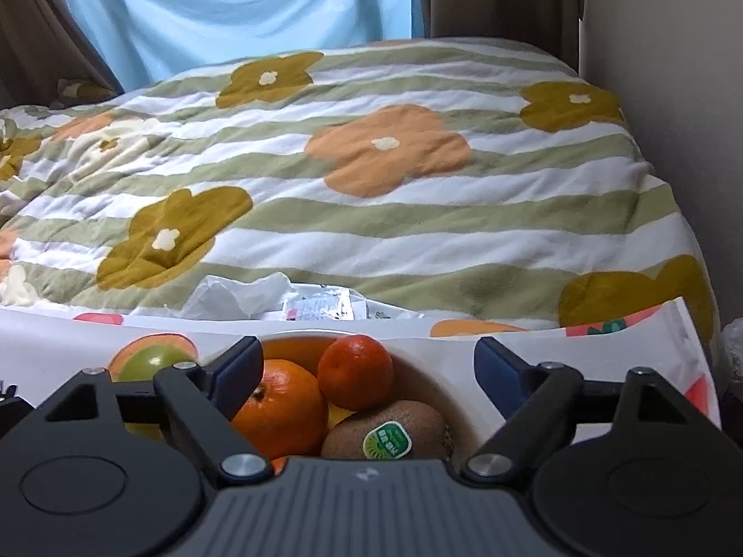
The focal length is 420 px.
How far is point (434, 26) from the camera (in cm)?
116.8
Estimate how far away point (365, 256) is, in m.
0.564
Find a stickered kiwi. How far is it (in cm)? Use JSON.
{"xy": [388, 430], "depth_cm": 17.6}
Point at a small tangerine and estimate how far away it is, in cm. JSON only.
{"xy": [356, 371], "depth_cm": 19.4}
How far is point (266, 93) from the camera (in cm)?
95.5
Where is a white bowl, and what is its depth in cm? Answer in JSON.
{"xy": [429, 368], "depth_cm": 20.8}
